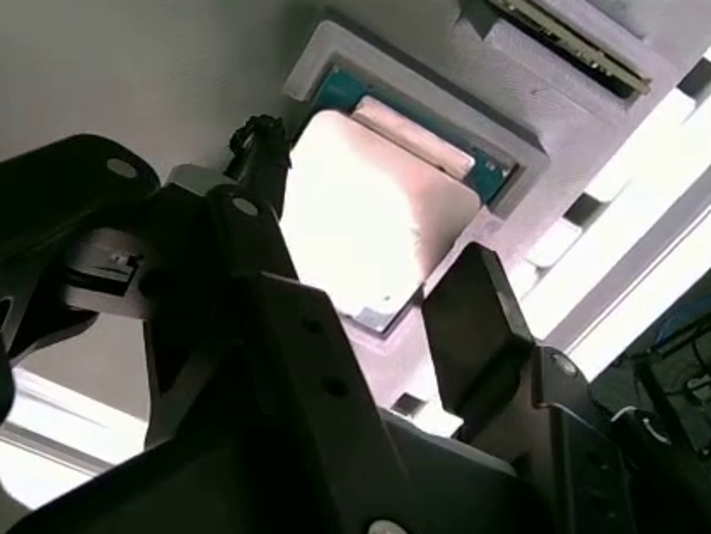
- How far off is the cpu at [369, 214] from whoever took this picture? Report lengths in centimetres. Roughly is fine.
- It's 15 cm away.
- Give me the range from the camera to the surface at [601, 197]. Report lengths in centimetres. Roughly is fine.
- Roughly 17 cm.
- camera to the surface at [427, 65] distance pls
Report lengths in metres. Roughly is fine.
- It's 0.15 m away.
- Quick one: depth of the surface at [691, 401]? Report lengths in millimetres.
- I'd estimate 1254 mm.
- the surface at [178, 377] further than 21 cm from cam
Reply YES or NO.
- NO
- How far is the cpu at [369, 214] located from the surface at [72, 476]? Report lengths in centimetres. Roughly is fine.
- Roughly 15 cm.
